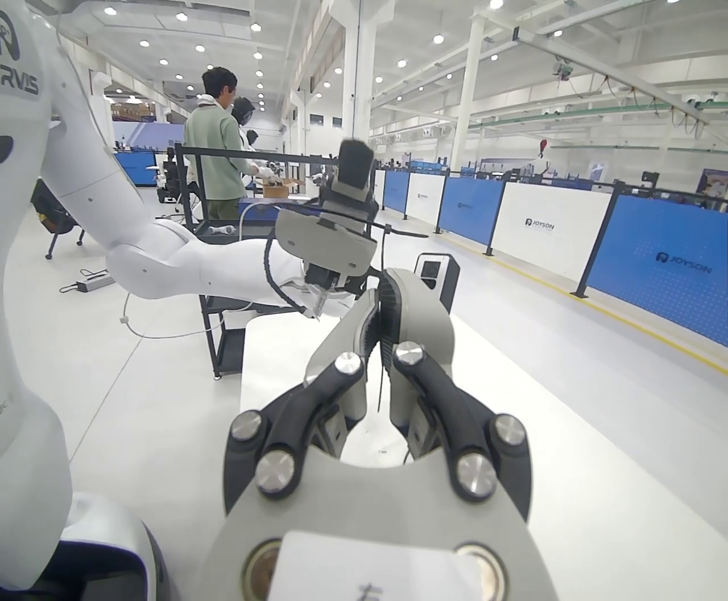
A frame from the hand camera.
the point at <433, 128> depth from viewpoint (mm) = 5510
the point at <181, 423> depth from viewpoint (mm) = 1159
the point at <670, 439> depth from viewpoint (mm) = 1268
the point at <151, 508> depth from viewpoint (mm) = 836
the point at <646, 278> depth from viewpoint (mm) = 2323
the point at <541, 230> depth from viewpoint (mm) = 3340
